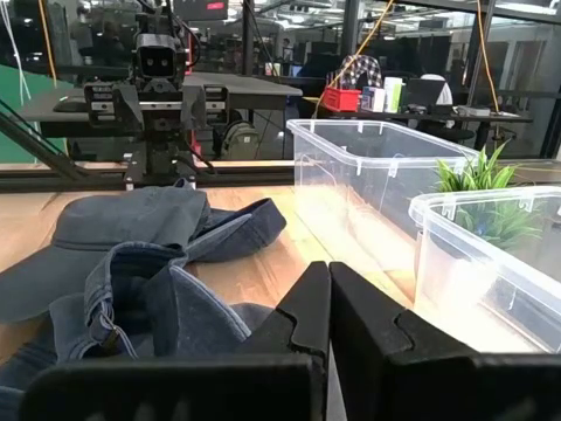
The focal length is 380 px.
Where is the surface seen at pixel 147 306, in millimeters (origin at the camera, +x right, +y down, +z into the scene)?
(-92, 67, 267)

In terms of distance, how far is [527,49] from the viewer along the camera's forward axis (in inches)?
168.15

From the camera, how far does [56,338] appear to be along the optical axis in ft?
0.82

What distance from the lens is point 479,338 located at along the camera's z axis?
0.743 ft

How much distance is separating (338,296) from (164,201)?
0.31 metres

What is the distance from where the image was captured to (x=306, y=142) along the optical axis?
51.3 cm

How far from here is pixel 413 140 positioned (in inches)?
22.20

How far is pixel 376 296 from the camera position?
79mm

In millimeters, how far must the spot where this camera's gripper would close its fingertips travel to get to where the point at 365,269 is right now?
372

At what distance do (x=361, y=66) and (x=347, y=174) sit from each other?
2.43 meters

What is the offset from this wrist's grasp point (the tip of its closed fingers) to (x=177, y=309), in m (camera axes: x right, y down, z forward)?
(-0.078, 0.042, 0.124)

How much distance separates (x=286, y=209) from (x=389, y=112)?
203.8 centimetres

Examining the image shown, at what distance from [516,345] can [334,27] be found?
13.149 ft

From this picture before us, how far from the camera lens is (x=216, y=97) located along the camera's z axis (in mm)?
545

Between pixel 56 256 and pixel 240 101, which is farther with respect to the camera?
pixel 240 101

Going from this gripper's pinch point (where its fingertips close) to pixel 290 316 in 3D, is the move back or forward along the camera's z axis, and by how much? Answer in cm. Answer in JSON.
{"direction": "back", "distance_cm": 3.8}

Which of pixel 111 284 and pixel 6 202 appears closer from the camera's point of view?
pixel 111 284

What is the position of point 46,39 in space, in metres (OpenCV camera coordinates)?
(-2.024, -1.481, 3.328)

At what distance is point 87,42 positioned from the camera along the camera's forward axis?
135.29 inches

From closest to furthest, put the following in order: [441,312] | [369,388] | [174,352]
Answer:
1. [369,388]
2. [174,352]
3. [441,312]

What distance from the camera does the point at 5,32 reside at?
3.26 meters

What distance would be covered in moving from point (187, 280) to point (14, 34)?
13.310 ft

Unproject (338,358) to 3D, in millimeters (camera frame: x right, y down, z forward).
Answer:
(14, 34, 87)

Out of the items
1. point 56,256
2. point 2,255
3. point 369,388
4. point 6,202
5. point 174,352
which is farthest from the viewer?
point 6,202

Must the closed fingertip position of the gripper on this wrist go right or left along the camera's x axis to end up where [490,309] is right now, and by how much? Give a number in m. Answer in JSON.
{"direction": "right", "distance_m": 0.103}

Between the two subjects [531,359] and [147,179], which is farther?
[147,179]

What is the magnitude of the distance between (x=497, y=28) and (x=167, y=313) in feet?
16.61
